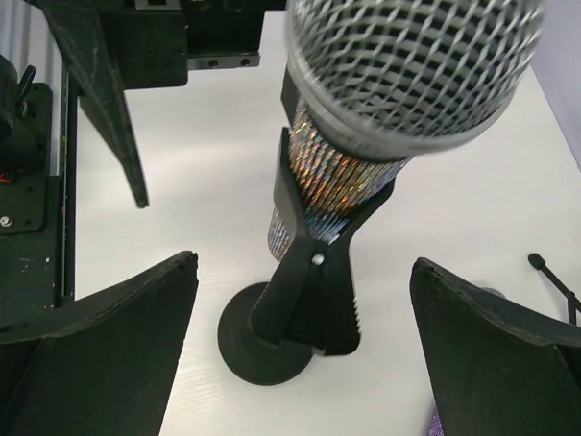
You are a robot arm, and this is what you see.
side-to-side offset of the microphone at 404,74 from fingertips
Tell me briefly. Maybe 0.024m to the right.
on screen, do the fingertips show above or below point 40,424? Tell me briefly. The fingertips appear above point 40,424 in the photo.
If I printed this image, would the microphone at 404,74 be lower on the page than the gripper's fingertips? No.
